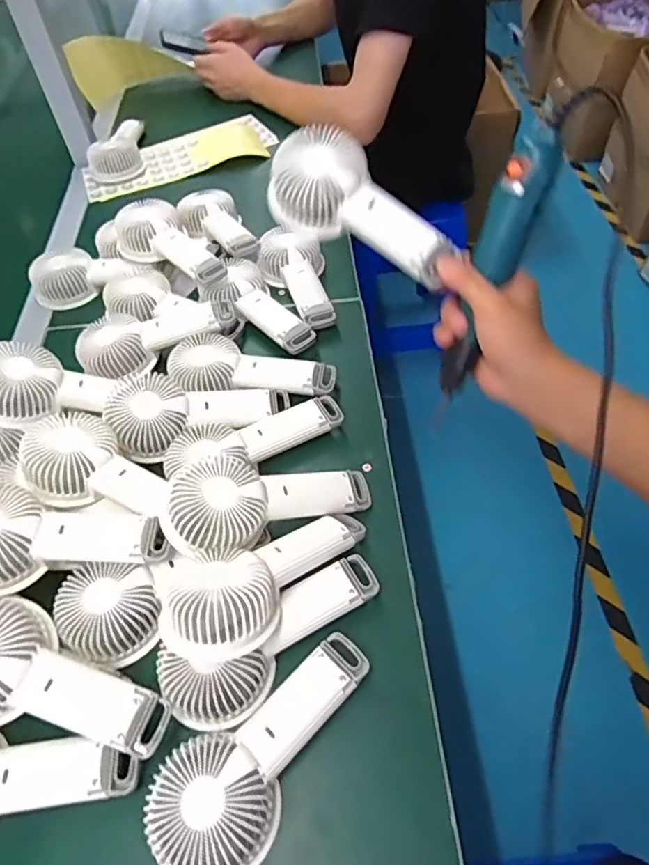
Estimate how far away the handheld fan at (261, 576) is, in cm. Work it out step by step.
Edges: (156, 593), (364, 534)
Actual size ~ 17.3 cm
Apparent size = sqrt((364 - 156)**2 + (593 - 534)**2) = 216 px
Focal length ~ 550 px
Depth = focal length * actual size / apparent size = 550 * 17.3 / 216 = 44.1 cm
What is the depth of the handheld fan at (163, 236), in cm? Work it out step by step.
Edges: (113, 227), (225, 265)
Actual size ~ 14.5 cm
Apparent size = sqrt((225 - 113)**2 + (265 - 227)**2) = 118 px
Depth = focal length * actual size / apparent size = 550 * 14.5 / 118 = 67.6 cm
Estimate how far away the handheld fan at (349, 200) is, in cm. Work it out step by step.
Edges: (271, 162), (459, 251)
Actual size ~ 17.6 cm
Apparent size = sqrt((459 - 271)**2 + (251 - 162)**2) = 208 px
Depth = focal length * actual size / apparent size = 550 * 17.6 / 208 = 46.5 cm
